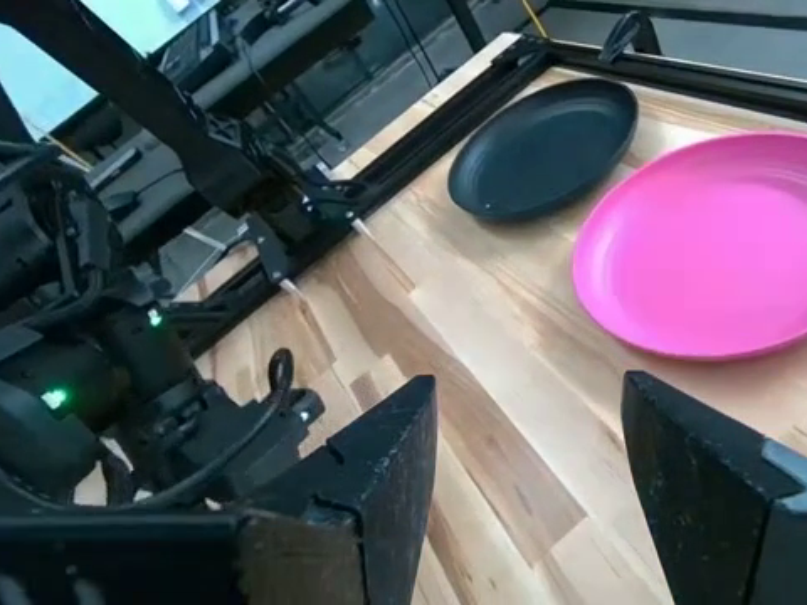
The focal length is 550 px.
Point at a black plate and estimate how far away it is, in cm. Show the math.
Pixel: (542, 153)
Endpoints: (451, 198), (636, 105)
Apparent span = sqrt((636 - 451)^2 + (198 - 105)^2) = 207 px
Actual span: about 19.6 cm
Depth = focal length * actual span / apparent span = 550 * 19.6 / 207 = 52.1 cm
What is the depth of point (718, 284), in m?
0.36
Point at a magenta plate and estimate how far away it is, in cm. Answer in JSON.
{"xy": [735, 242], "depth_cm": 37.7}
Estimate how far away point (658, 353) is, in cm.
34.5
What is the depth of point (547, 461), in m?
0.34
